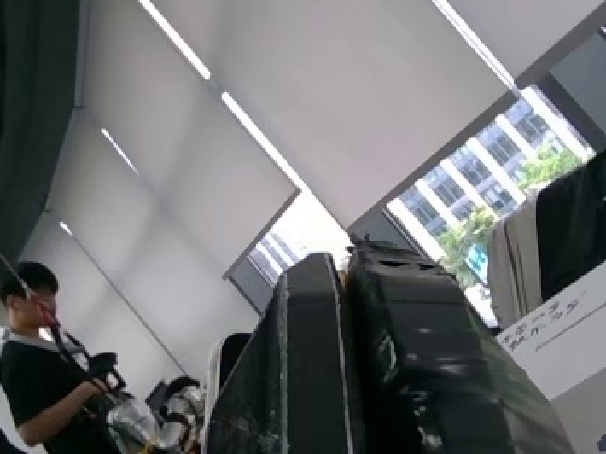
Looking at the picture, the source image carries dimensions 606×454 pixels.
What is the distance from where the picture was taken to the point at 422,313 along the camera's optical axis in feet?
0.241

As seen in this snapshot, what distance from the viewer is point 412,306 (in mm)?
75

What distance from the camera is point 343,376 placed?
0.066 metres

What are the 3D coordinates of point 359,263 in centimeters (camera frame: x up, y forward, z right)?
(-0.5, 8.7, 0.7)

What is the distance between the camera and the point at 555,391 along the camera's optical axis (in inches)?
12.03

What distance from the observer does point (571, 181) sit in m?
1.139

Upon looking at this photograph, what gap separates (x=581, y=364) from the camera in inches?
12.25

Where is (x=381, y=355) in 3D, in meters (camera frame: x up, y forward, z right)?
(-0.013, 0.070, 0.008)

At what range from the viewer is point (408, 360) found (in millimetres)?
66

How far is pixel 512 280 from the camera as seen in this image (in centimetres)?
132.4

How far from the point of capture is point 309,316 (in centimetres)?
7.2
